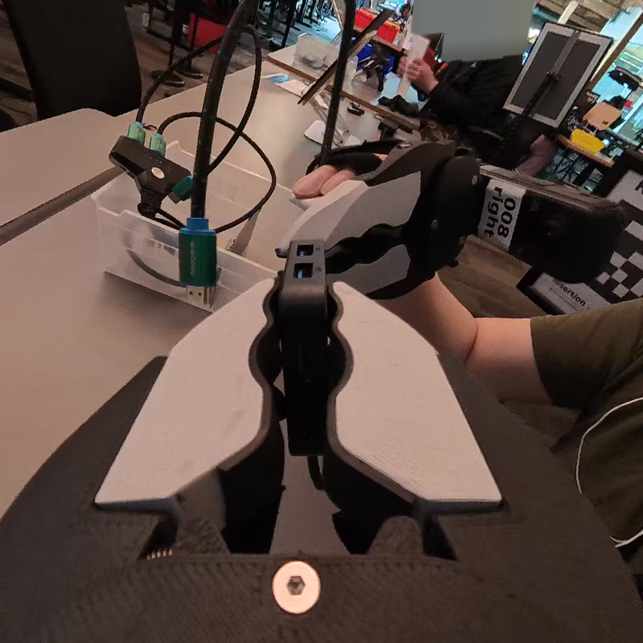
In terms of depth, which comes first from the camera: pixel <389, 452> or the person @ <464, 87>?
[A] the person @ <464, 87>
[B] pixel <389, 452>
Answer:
B
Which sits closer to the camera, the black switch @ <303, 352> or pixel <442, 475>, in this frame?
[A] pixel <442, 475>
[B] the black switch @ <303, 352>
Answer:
A
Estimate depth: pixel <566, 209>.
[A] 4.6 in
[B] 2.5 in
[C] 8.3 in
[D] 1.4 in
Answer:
C
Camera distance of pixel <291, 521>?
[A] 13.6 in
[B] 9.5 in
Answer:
A
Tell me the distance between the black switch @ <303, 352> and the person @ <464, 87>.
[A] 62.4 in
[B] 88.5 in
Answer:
B
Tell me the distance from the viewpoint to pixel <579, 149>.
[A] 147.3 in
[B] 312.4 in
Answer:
A
